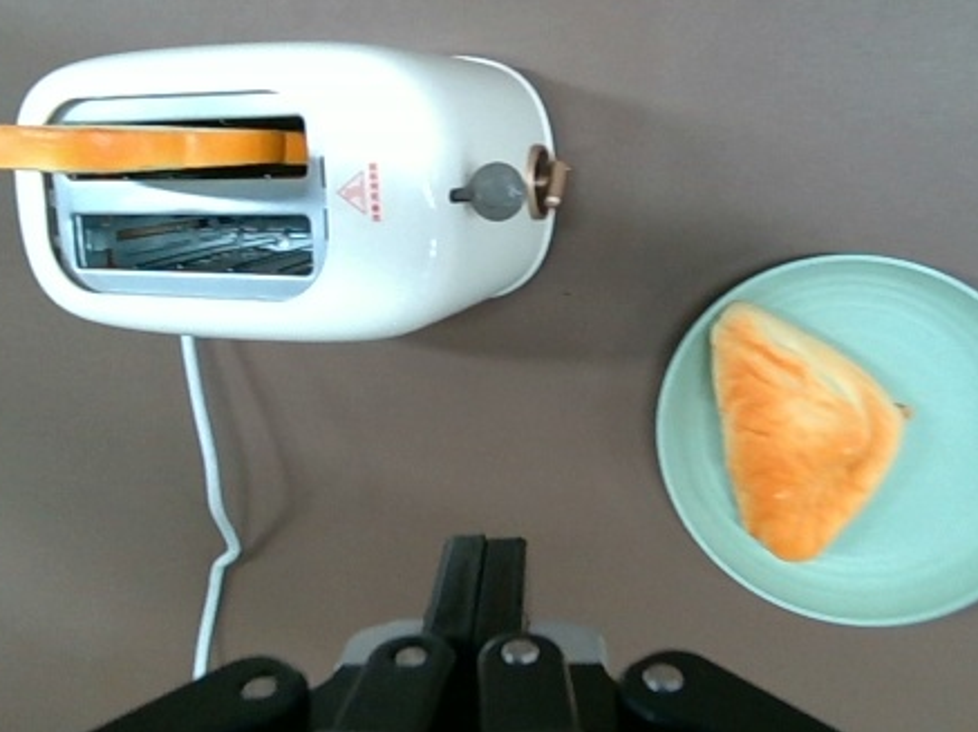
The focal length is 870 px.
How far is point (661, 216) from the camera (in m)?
0.48
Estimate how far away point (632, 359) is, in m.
0.49
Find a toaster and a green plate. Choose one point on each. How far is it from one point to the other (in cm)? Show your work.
Toaster: at (417, 200), depth: about 34.7 cm
Green plate: at (965, 504), depth: about 44.5 cm
Gap in the image plane: about 30.8 cm
Depth gap = 44.5 - 34.7 = 9.8 cm
Distance = sqrt(gap in the image plane^2 + depth gap^2) = sqrt(30.8^2 + 9.8^2) = 32.3 cm
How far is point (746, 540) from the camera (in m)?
0.48
